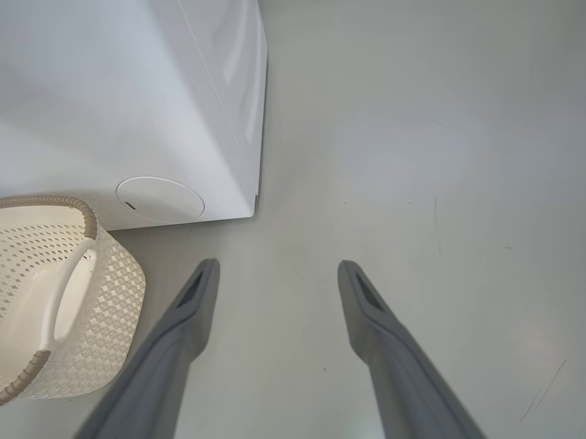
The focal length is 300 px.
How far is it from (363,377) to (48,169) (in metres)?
0.399

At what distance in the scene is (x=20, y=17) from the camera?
0.553ft

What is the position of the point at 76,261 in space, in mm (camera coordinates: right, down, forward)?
(-198, 38, 257)

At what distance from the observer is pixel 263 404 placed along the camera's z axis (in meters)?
0.311

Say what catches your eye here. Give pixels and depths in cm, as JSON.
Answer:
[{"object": "basket", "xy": [116, 292], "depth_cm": 31.9}, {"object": "washing machine", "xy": [122, 91], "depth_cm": 22.2}]

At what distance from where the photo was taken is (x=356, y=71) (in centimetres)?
52.6

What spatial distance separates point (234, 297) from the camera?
370mm

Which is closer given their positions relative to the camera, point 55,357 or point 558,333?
point 55,357

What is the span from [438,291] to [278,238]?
0.194m

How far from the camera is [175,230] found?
43.3 cm

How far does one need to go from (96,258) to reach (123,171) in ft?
0.311

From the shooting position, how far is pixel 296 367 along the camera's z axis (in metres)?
0.323

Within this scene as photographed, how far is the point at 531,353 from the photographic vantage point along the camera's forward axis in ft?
0.975

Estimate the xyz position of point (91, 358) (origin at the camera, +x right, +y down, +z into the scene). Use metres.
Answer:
(-0.204, 0.141, 0.285)

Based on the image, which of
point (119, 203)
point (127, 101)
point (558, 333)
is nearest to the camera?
point (127, 101)

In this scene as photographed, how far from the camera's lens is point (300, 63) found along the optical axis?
1.847 ft

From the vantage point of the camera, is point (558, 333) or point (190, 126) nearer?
point (190, 126)

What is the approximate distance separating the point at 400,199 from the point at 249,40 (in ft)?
1.035
